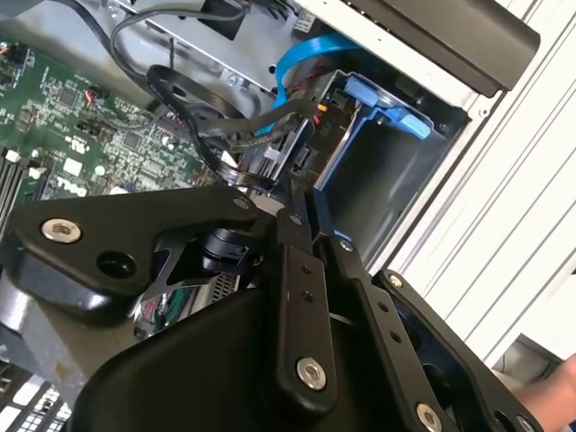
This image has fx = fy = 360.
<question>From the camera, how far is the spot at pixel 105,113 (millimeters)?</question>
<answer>approximately 303 mm</answer>
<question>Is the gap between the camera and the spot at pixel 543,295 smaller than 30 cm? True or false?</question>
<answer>false</answer>
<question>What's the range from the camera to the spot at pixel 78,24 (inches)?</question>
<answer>approximately 11.5 in</answer>
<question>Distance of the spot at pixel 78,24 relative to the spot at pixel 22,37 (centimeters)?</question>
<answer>approximately 4.7 cm</answer>
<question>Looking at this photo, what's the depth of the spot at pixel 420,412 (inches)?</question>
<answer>approximately 2.6 in</answer>
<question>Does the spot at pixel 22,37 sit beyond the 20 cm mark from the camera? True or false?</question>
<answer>true</answer>
